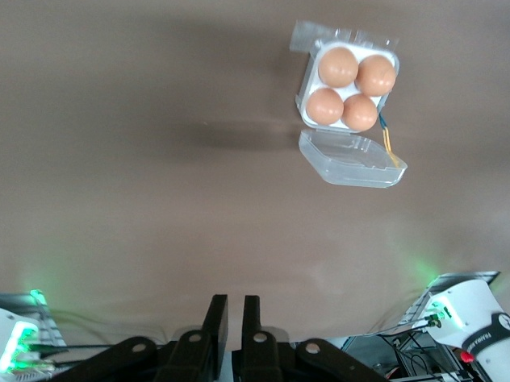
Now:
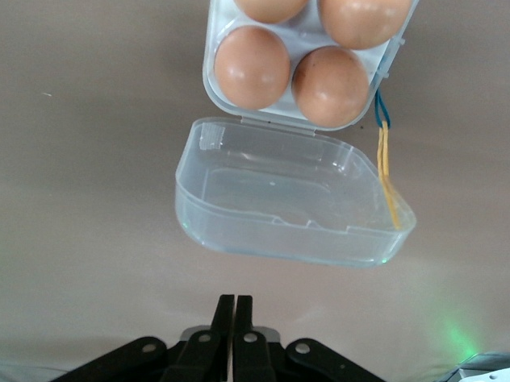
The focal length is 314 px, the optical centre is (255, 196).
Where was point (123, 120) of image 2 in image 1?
[241, 134]
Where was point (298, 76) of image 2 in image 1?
[346, 109]
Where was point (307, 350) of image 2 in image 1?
on the gripper
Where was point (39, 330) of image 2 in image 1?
[141, 291]
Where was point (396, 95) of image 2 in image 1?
[383, 111]
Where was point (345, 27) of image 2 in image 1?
[369, 88]
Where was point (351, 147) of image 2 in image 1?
[369, 140]
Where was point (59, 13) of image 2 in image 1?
[223, 82]
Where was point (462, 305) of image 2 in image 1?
[425, 238]
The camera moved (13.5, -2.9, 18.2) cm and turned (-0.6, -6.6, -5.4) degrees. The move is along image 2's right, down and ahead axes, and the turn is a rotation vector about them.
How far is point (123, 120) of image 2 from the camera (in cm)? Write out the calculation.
Match in image 1: (241, 134)
Lens distortion: small
Without the rotation = (241, 134) rotated by (0.6, 6.6, 5.4) degrees = (283, 131)
Shift in x = 283 - 123 = 160 px
Pixels from centre = 283 - 255 = 28 px
Depth = (focal length * move right - pixels from centre * move ahead) / shift = (314 * 13.5 - 28 * 18.2) / 160 = (4239 - 509.6) / 160 = 3729.4 / 160 = 23.3 cm
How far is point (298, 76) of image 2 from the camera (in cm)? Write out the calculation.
Match in image 1: (346, 109)
Lens distortion: small
Without the rotation = (346, 109) rotated by (0.6, 6.6, 5.4) degrees = (396, 113)
Shift in x = 396 - 298 = 98 px
Pixels from centre = 396 - 255 = 141 px
Depth = (focal length * move right - pixels from centre * move ahead) / shift = (314 * 13.5 - 141 * 18.2) / 98 = (4239 - 2566.2) / 98 = 1672.8 / 98 = 17.1 cm
